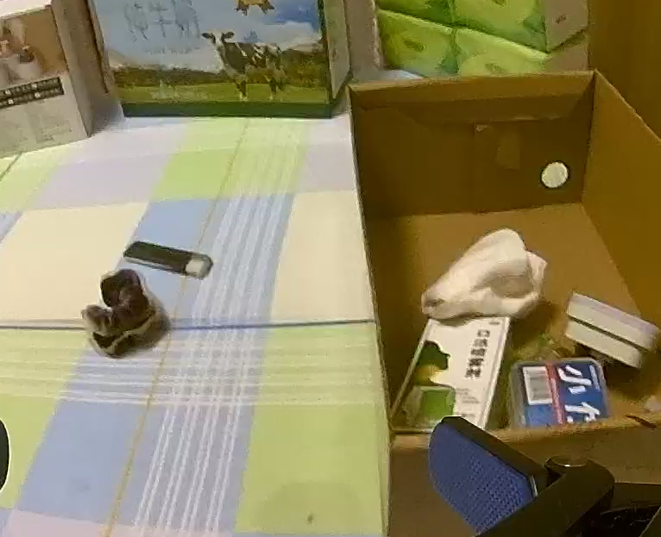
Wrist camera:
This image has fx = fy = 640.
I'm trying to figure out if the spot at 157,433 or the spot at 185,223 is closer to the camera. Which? The spot at 157,433
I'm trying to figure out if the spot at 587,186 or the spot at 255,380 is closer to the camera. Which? The spot at 255,380
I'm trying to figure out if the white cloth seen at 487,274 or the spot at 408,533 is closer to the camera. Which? The spot at 408,533
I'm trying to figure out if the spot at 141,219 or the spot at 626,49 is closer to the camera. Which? The spot at 141,219
